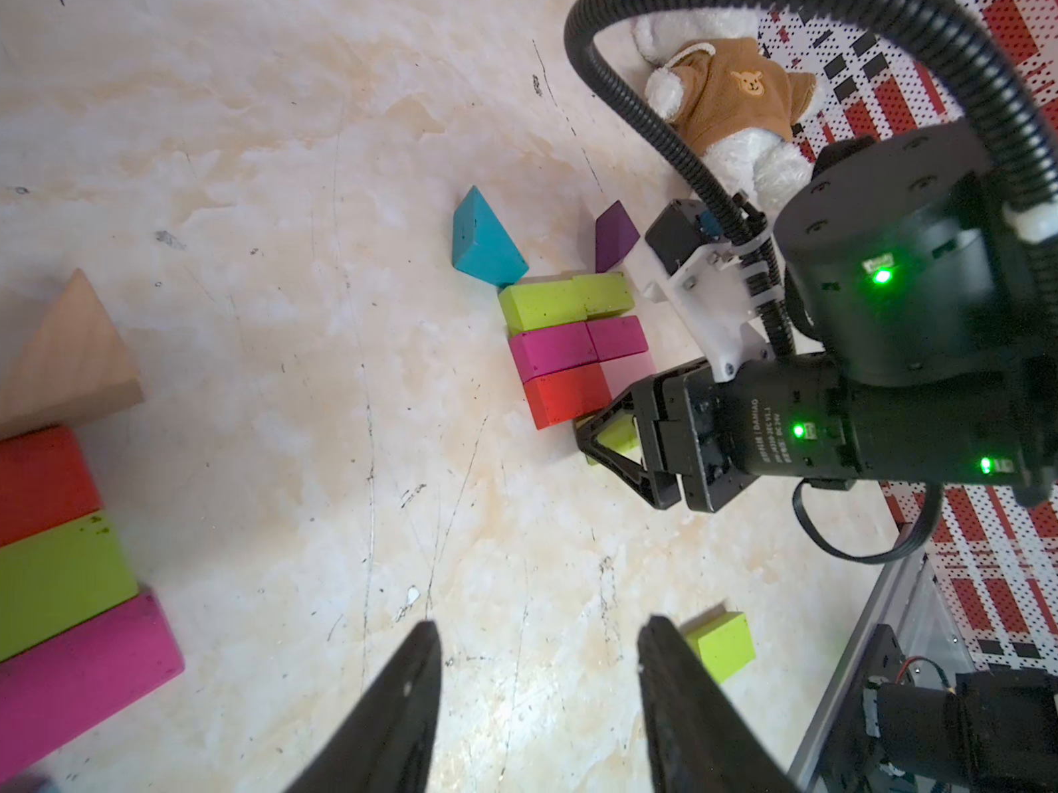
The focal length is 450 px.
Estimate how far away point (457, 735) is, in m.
0.209
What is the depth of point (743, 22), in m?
0.481
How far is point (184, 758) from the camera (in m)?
0.156
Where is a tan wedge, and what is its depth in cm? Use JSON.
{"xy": [64, 362], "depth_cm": 14.5}
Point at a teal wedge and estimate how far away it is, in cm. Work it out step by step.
Location: (483, 238)
Edge pixels: (452, 262), (504, 228)
Span in pixels = sqrt((504 - 452)^2 + (262 - 228)^2) = 62 px
Actual span ≈ 3.7 cm
Depth = focal length * actual span / span in pixels = 450 * 3.7 / 62 = 26.9 cm
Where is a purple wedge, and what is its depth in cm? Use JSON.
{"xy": [613, 235], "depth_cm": 36.2}
